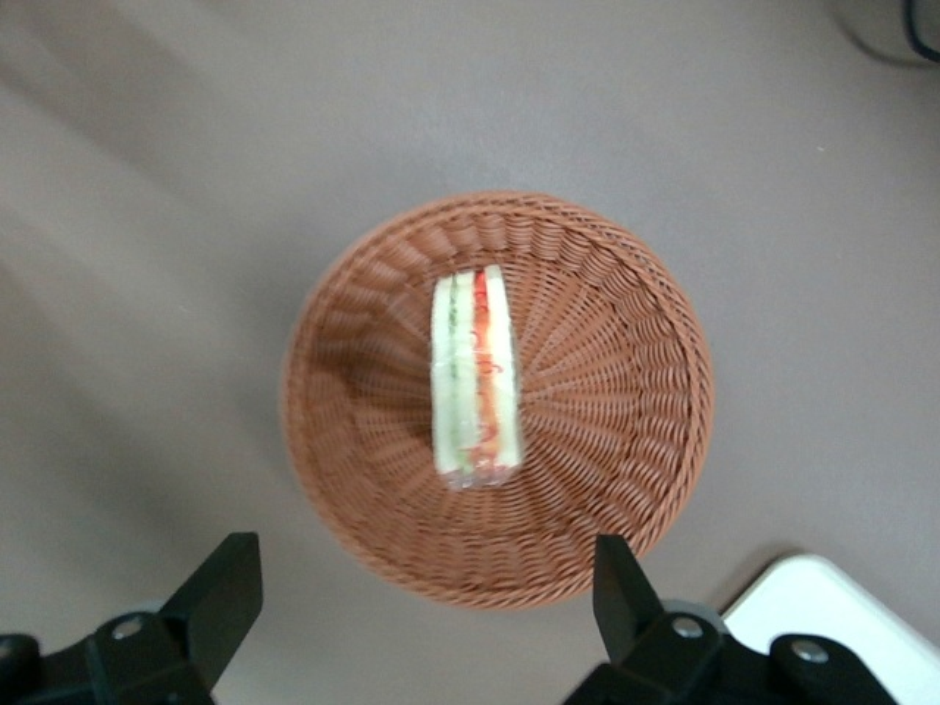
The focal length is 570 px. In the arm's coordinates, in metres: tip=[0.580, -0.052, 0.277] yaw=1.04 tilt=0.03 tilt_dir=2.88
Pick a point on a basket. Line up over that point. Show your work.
Basket: at (617, 382)
Going straight down, the gripper lands at: (453, 408)
Gap right in the image ~ 0.118 m
Gap up in the image ~ -0.001 m
Image right, in the arm's axes = (cos(yaw), sin(yaw)) = (cos(1.04), sin(1.04)) = (0.506, 0.862)
Image up, in the arm's axes = (-sin(yaw), cos(yaw)) = (-0.862, 0.506)
Move = gap right * image right + gap up * image up = 0.118 * (0.506, 0.862) + (-0.001) * (-0.862, 0.506) = (0.061, 0.101) m
New position = tip + move = (0.580, -0.052) + (0.061, 0.101) = (0.641, 0.049) m
Length of the move = sqrt(0.061**2 + 0.101**2) = 0.118 m
Already lined up (within 0.02 m)? 0.118 >= 0.02, so no
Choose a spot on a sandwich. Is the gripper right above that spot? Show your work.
Sandwich: at (476, 376)
Going straight down, the gripper lands at: (453, 408)
Gap right in the image ~ 0.013 m
Gap up in the image ~ 0.017 m
Image right, in the arm's axes = (cos(yaw), sin(yaw)) = (cos(1.04), sin(1.04)) = (0.506, 0.862)
Image up, in the arm's axes = (-sin(yaw), cos(yaw)) = (-0.862, 0.506)
Move = gap right * image right + gap up * image up = 0.013 * (0.506, 0.862) + 0.017 * (-0.862, 0.506) = (-0.008, 0.020) m
New position = tip + move = (0.580, -0.052) + (-0.008, 0.020) = (0.572, -0.032) m
Length of the move = sqrt((-0.008)**2 + 0.020**2) = 0.022 m
Lined up (within 0.02 m)? 0.022 >= 0.02, so no
